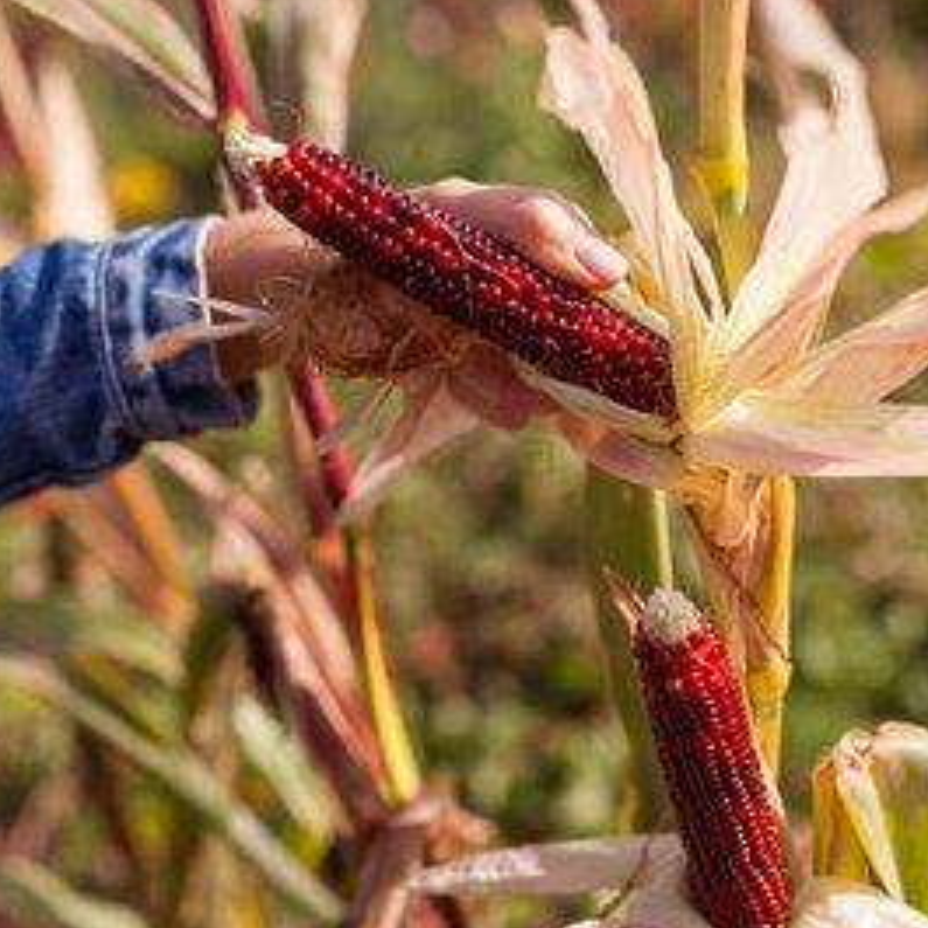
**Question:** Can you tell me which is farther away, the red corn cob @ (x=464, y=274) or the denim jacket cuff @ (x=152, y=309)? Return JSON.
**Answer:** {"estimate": "denim jacket cuff"}

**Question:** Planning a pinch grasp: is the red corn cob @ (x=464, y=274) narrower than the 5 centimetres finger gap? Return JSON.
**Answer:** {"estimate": true}

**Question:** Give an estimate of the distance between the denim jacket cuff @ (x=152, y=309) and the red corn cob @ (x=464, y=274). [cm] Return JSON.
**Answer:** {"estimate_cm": 14.8}

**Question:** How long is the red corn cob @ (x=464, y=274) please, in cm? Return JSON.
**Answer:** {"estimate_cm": 16.3}

